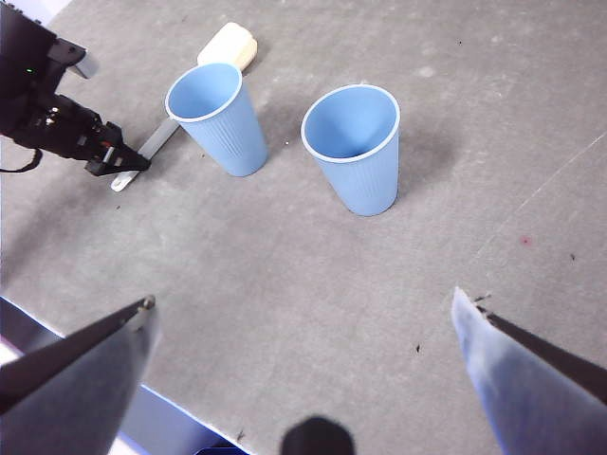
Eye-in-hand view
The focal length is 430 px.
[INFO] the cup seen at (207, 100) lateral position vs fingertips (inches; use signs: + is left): 4.4
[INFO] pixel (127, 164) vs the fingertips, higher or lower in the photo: higher
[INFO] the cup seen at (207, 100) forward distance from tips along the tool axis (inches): 14.4
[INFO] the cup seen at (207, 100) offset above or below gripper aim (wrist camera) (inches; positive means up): 1.3
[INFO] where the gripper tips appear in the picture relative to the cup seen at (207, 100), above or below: below
